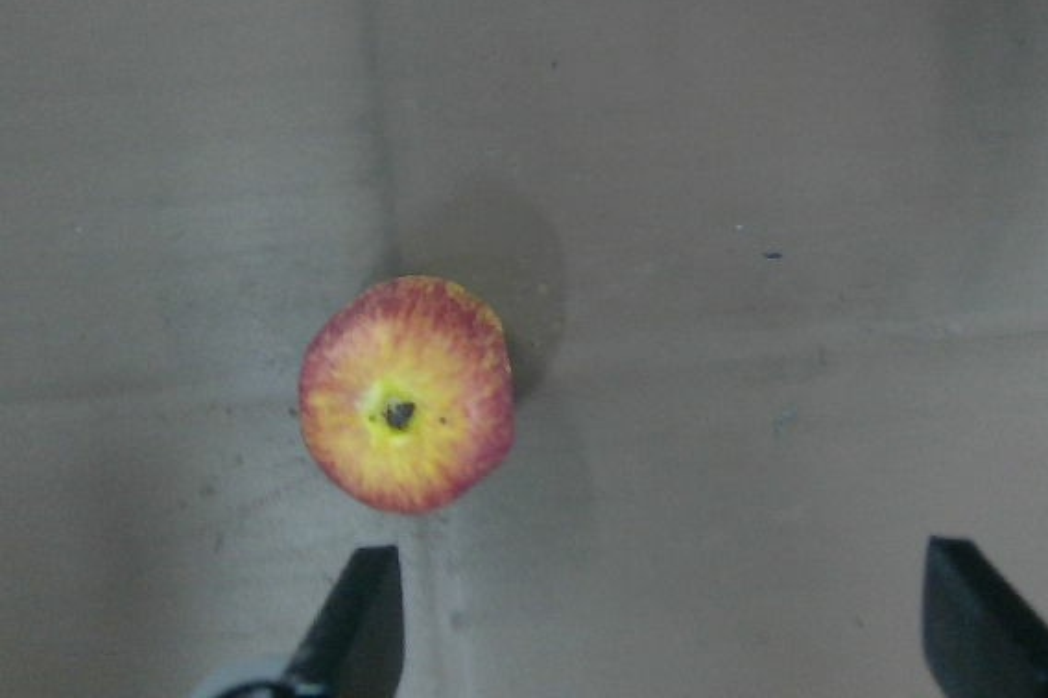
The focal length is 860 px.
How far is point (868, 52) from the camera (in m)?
0.298
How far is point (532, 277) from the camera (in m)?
0.299
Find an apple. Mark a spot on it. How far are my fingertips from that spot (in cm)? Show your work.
Where the fingertips would meet: pixel (657, 566), depth ~ 16.0 cm
Apple: pixel (408, 373), depth ~ 24.2 cm
Forward = object depth - fingertip depth = 24.2 - 16.0 = 8.2 cm
Right of the fingertips ~ -6.4 cm
Down from the fingertips ~ -2.5 cm
Straight-line distance = sqrt(forward**2 + right**2 + down**2) = sqrt(8.2**2 + (-6.4)**2 + (-2.5)**2) = 10.7 cm
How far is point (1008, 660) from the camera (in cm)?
11.5
